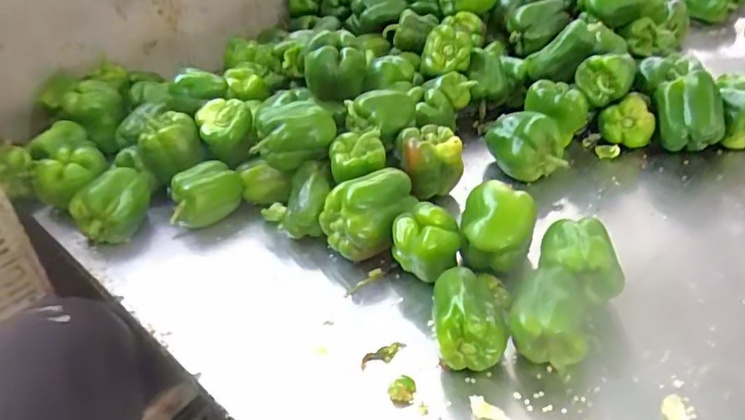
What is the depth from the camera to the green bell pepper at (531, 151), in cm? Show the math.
Opposite edges: (490, 153), (557, 126)
True span across the view ≈ 11.1 cm
Span in the image = √((557 − 490)² + (153 − 126)²) = 72 px
Focal length ≈ 560 px
Depth = focal length × true span / span in the image = 560 × 11.1 / 72 = 86.3 cm
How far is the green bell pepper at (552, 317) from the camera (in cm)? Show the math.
Opposite edges: (557, 266), (557, 369)
True span across the view ≈ 10.5 cm
Span in the image = 369 − 266 = 103 px
Depth = focal length × true span / span in the image = 560 × 10.5 / 103 = 57.1 cm
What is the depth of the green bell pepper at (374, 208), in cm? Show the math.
Opposite edges: (323, 233), (414, 197)
True span across the view ≈ 12.4 cm
Span in the image = √((414 − 323)² + (233 − 197)²) = 98 px
Depth = focal length × true span / span in the image = 560 × 12.4 / 98 = 70.9 cm
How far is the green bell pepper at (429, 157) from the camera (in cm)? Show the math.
Opposite edges: (429, 124), (429, 199)
True span across the view ≈ 10.8 cm
Span in the image = 199 − 124 = 75 px
Depth = focal length × true span / span in the image = 560 × 10.8 / 75 = 80.6 cm
